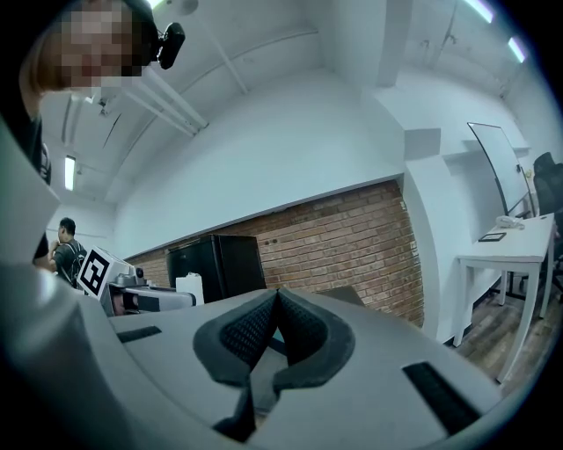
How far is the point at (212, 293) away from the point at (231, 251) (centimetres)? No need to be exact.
20 centimetres
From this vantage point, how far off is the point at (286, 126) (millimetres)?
1021 millimetres
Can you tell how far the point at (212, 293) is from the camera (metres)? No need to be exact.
0.47 metres
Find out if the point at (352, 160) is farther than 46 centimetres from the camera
yes
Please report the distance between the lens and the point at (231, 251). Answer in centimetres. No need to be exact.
59 centimetres
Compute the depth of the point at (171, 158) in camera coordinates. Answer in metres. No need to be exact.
1.48 metres
